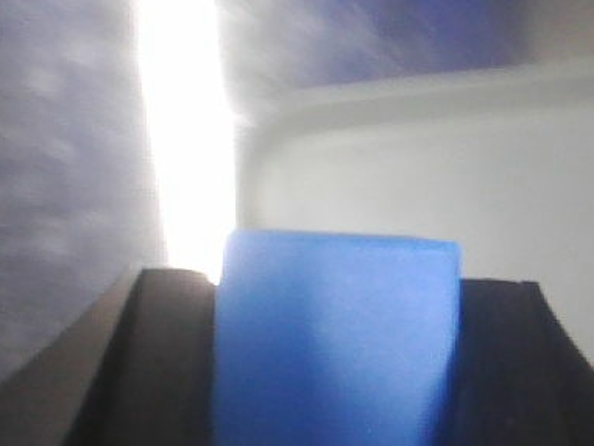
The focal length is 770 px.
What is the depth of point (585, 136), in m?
0.279
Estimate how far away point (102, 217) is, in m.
0.254
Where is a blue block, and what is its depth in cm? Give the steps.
Location: (337, 325)
Opposite edges: (216, 357), (451, 368)
Apparent span = √((451 − 216)² + (368 − 357)²) = 235 px
True span ≈ 3.1 cm
Depth = focal length × true span / apparent span = 770 × 3.1 / 235 = 10.2 cm
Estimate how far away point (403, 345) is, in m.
0.101
